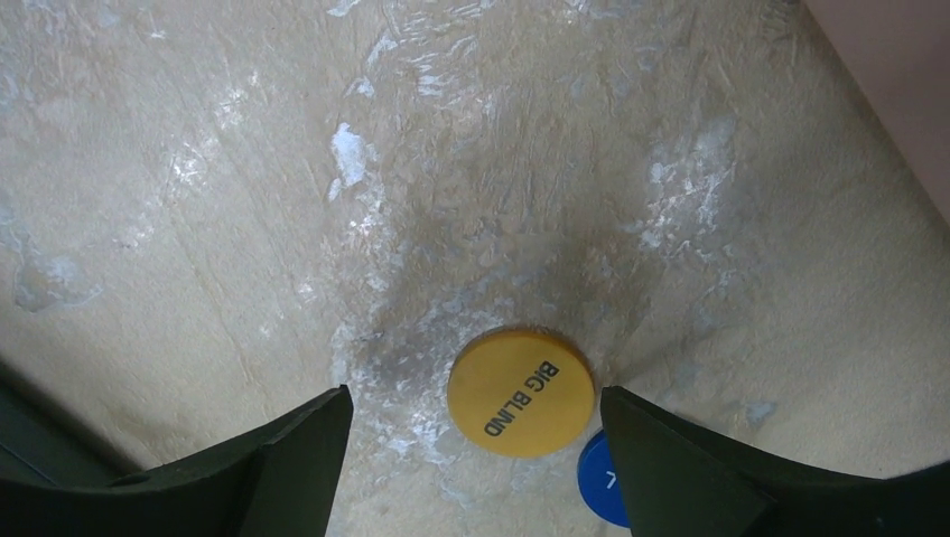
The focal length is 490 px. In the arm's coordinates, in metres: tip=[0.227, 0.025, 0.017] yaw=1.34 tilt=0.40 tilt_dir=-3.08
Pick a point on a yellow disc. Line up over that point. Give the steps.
Yellow disc: pixel (521, 392)
Where the gripper would land: (479, 376)
Error right in the image ~ 0.014 m
Error up in the image ~ -0.005 m
Image right, in the arm's axes = (cos(yaw), sin(yaw)) = (cos(1.34), sin(1.34)) = (0.229, 0.973)
Image up, in the arm's axes = (-sin(yaw), cos(yaw)) = (-0.973, 0.229)
Move = error right * image right + error up * image up = 0.014 * (0.229, 0.973) + (-0.005) * (-0.973, 0.229) = (0.008, 0.012) m
New position = tip + move = (0.227, 0.025) + (0.008, 0.012) = (0.235, 0.037) m
Distance to move = sqrt(0.008**2 + 0.012**2) = 0.014 m
Lined up to begin with (within 0.02 m)? 0.014 < 0.02, so yes
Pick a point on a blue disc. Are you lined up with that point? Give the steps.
Blue disc: pixel (598, 482)
Where the gripper would land: (479, 376)
Error right in the image ~ 0.042 m
Error up in the image ~ -0.042 m
Image right, in the arm's axes = (cos(yaw), sin(yaw)) = (cos(1.34), sin(1.34)) = (0.229, 0.973)
Image up, in the arm's axes = (-sin(yaw), cos(yaw)) = (-0.973, 0.229)
Move = error right * image right + error up * image up = 0.042 * (0.229, 0.973) + (-0.042) * (-0.973, 0.229) = (0.050, 0.031) m
New position = tip + move = (0.227, 0.025) + (0.050, 0.031) = (0.277, 0.056) m
Distance to move = sqrt(0.050**2 + 0.031**2) = 0.059 m
Lined up (within 0.02 m)? 0.059 >= 0.02, so no
